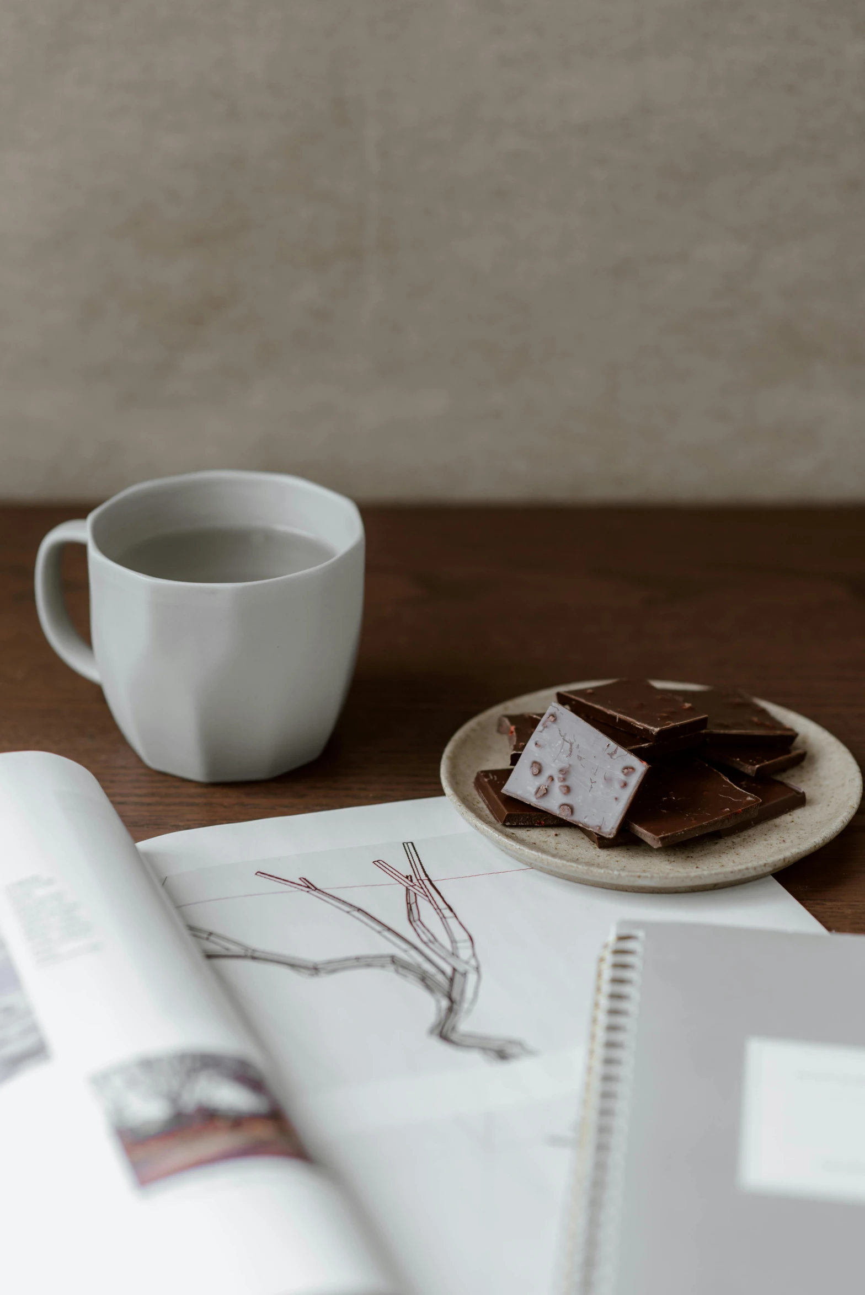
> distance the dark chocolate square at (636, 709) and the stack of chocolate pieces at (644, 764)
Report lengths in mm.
36 mm
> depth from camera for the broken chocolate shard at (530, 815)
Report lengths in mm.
542 mm
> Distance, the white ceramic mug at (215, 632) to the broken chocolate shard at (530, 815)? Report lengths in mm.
114 mm
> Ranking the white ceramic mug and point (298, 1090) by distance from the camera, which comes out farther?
The white ceramic mug
